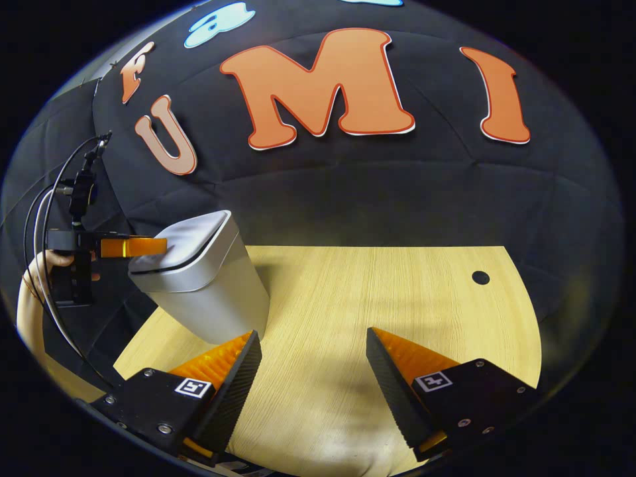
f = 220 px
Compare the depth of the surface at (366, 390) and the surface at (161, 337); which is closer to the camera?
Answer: the surface at (366, 390)
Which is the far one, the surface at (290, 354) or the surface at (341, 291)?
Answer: the surface at (341, 291)
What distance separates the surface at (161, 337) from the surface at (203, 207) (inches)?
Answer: 20.1 in
